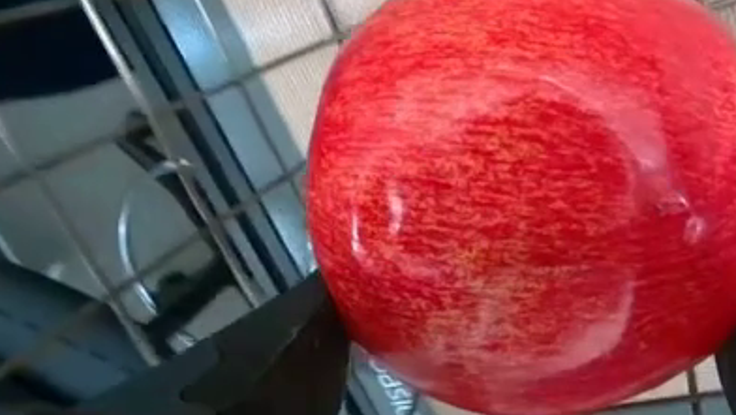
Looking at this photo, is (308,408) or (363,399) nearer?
(308,408)

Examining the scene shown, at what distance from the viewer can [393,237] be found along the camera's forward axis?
0.251 ft

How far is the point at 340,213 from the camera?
0.08 meters

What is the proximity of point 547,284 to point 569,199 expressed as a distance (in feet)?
0.04

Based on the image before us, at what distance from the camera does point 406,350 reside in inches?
3.31

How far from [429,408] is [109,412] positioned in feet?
0.71

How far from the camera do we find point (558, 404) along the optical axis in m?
0.08

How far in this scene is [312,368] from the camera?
8.7 centimetres

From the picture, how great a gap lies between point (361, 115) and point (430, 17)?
0.01 m

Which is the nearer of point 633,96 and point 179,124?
point 633,96

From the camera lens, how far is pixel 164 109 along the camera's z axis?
24.1cm

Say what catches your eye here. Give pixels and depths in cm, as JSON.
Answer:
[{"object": "red apple", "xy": [541, 183], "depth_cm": 6.9}]

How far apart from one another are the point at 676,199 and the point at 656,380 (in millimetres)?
27

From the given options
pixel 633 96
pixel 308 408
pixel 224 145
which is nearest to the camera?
pixel 633 96

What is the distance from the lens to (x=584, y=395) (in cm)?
7.9

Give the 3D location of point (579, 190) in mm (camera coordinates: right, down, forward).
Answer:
(25, -2, 68)

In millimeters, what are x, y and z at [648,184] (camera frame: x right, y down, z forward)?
(32, -3, 66)

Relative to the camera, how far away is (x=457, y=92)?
2.78 inches
